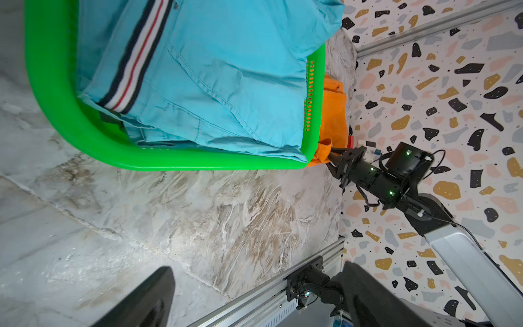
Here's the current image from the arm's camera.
**Question:** Does the hand have to go higher or lower in its camera image to point at the basket at 97,138?
**Answer:** up

**Question:** Depth of the basket at 97,138 from the viewer, in centimeters? Round it.
**Answer:** 14cm

**Question:** In the left-right direction, how far is the basket at 97,138 from the fingers, in centimeters? Round it.
**Answer:** left 12cm

